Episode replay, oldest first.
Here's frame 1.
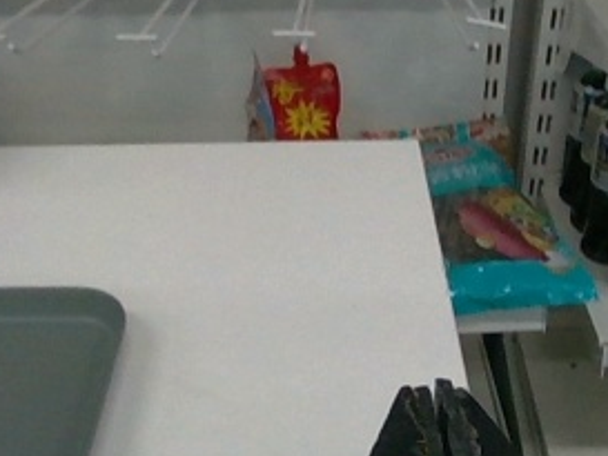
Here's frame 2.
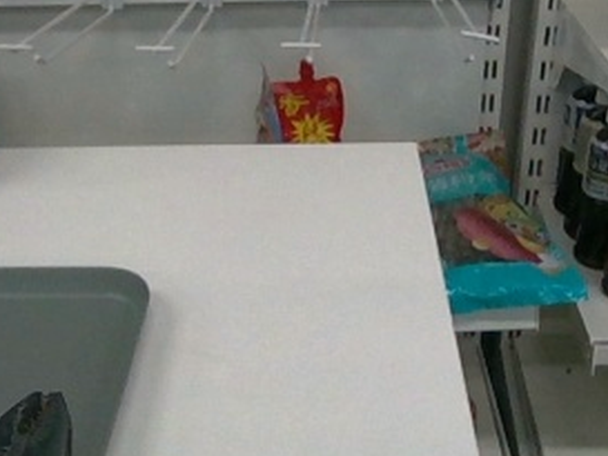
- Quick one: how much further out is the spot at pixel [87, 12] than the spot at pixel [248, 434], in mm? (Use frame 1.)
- Around 636 mm deeper.
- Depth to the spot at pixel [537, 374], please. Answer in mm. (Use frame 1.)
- Around 1216 mm.
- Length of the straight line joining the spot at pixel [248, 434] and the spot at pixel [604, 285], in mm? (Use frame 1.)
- Just about 655 mm.
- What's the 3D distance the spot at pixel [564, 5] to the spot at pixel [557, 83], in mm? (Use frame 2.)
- Somewhere around 105 mm.
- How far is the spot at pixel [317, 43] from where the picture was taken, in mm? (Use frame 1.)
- Around 1079 mm.
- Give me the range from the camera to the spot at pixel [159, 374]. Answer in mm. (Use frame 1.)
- 464 mm from the camera.
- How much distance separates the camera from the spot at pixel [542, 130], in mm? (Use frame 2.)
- The depth is 1168 mm.
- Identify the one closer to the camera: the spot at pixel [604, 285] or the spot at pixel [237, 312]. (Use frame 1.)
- Going with the spot at pixel [237, 312].
